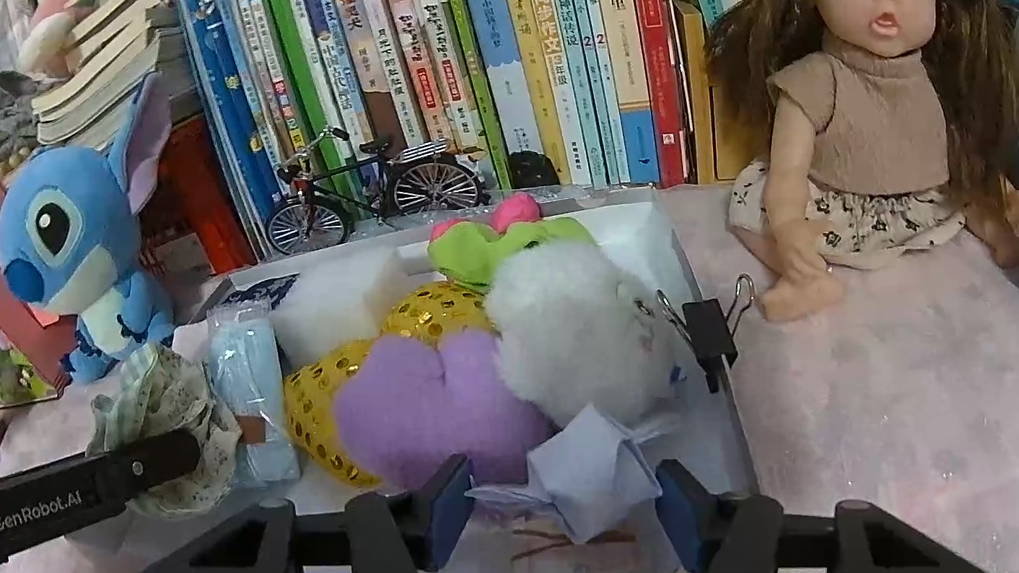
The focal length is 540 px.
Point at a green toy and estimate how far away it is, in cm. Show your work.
Pixel: (471, 249)
Opposite edges: (438, 271), (562, 216)
Apparent span = √((562 − 438)² + (271 − 216)²) = 136 px
True span ≈ 6.5 cm
Distance = focal length × true span ÷ apparent span = 540 × 6.5 ÷ 136 = 25.8 cm
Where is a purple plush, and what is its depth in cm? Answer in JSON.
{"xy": [419, 405], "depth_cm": 17.7}
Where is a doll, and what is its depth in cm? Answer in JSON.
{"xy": [868, 53], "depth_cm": 21.4}
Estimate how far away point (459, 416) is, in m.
0.176
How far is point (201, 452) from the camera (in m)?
0.181
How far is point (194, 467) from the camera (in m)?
0.170
